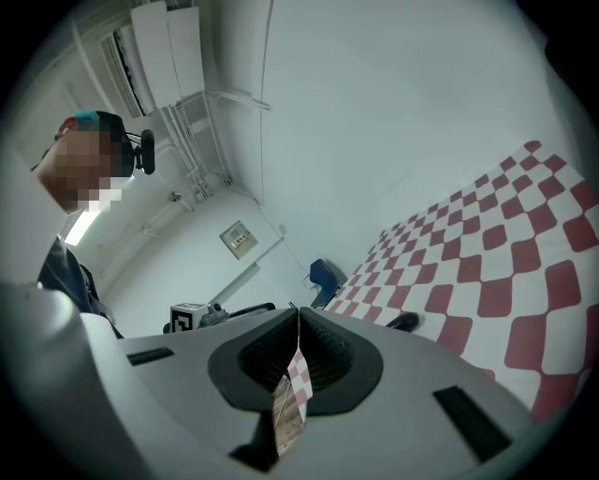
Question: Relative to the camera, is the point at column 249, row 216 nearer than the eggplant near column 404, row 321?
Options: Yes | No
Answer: No

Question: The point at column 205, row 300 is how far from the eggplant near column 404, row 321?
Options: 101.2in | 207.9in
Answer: 101.2in

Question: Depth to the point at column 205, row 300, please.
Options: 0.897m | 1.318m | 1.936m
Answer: 1.936m

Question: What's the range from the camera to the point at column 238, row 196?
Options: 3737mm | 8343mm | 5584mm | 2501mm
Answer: 2501mm

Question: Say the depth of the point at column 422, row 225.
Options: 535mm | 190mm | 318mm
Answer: 535mm

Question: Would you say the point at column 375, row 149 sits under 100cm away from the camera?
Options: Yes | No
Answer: Yes

